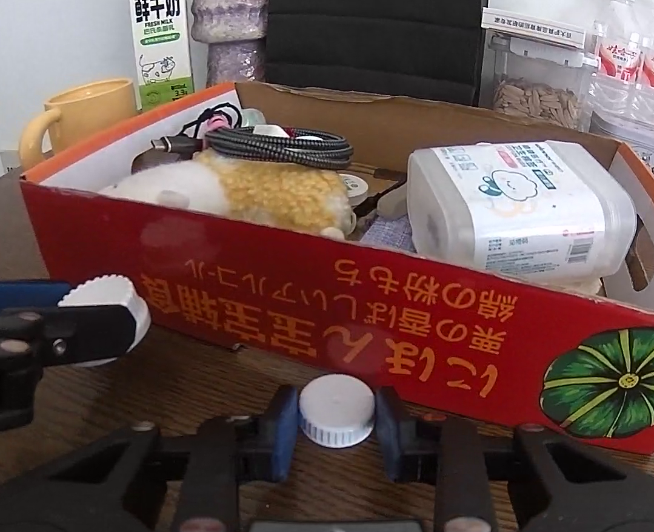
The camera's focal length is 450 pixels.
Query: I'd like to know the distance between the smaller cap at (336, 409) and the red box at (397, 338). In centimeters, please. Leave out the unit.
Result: 3.2
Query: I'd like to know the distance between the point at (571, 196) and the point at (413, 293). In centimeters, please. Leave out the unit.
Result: 7.4
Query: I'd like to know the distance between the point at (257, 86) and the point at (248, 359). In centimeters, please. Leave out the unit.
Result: 25.9
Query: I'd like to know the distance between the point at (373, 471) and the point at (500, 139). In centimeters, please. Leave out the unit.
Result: 26.1
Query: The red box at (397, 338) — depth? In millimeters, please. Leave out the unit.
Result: 153
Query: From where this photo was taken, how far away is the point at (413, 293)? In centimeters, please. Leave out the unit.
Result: 13.9
